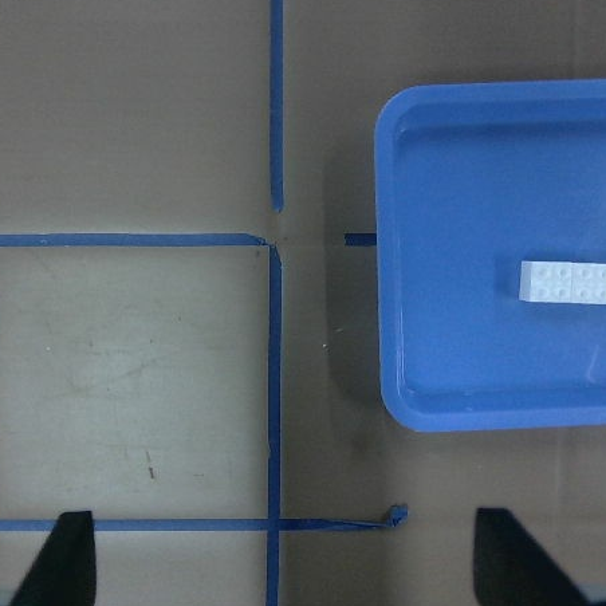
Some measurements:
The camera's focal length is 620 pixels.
Along the direction of approach, how far does the blue tray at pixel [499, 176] lie ahead of the tips? In inches, please. Roughly is fine. Tell me briefly.
Around 14 inches to go.
left or right to line up w/ the blue tray? Answer in a sentence.
It's right for the blue tray.
